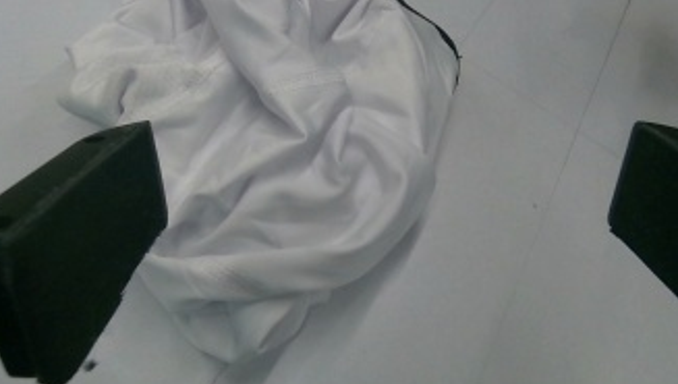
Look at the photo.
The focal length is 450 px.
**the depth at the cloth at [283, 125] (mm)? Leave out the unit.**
163

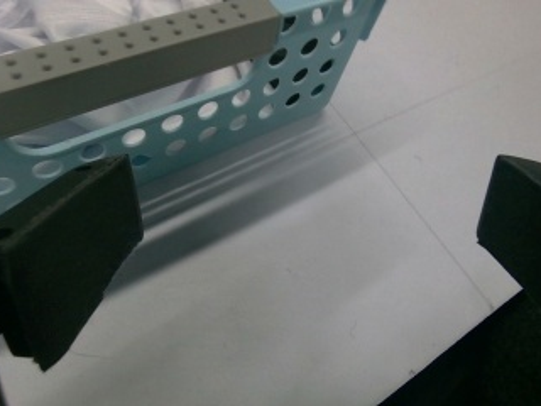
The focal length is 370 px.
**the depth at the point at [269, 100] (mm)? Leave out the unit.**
161

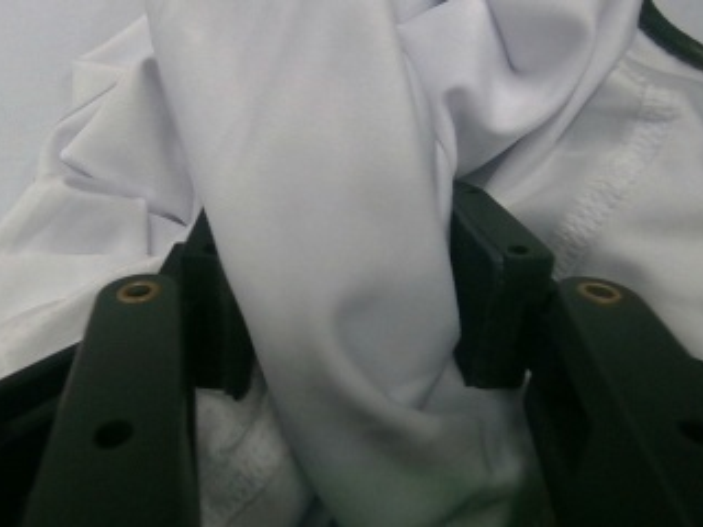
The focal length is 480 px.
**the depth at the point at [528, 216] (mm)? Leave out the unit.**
111

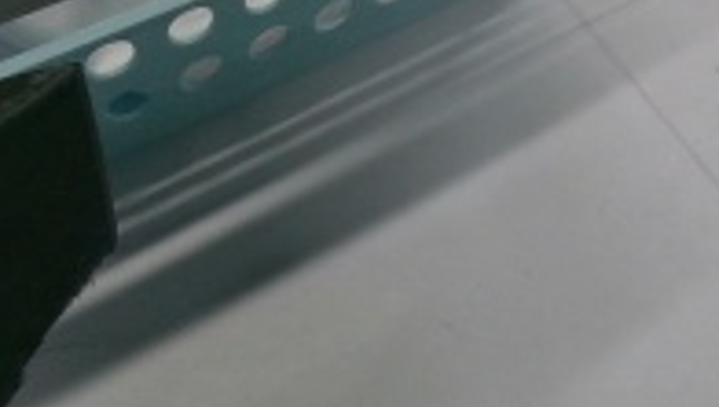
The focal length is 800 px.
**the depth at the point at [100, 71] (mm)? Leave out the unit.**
144

